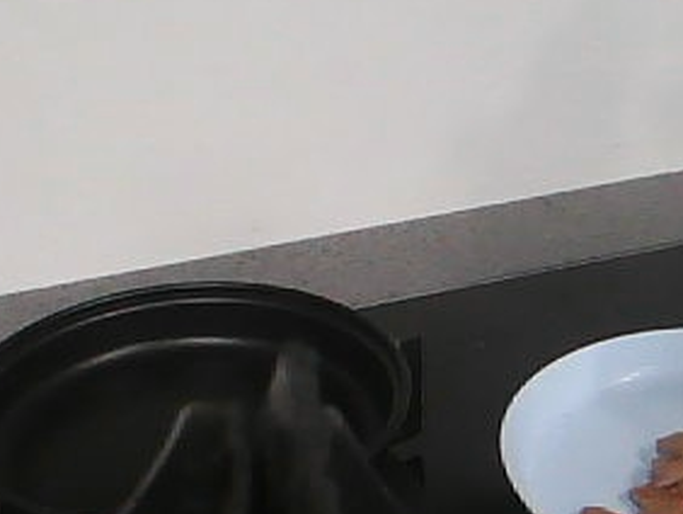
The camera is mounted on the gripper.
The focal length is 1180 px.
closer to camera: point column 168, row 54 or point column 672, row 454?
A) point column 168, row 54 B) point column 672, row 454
B

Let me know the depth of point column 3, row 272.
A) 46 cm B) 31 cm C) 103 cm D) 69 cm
D

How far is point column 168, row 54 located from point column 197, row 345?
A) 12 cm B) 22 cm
B

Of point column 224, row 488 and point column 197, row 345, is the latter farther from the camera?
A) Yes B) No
A

